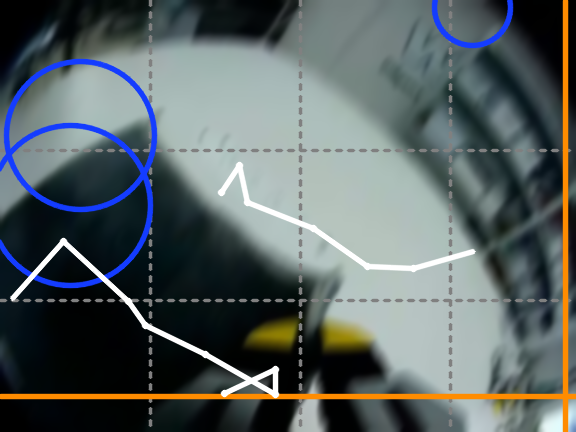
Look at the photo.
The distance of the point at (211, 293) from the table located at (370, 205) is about 29.3 centimetres.
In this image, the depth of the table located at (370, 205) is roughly 35.2 centimetres.
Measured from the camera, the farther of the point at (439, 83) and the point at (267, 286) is the point at (439, 83).
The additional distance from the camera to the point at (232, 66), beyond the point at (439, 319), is 14.2 centimetres.
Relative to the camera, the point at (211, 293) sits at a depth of 16.1 centimetres.
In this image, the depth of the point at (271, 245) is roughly 22.7 centimetres.
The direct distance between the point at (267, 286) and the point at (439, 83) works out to 176.9 centimetres.
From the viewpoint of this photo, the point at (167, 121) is 25.2 centimetres away.
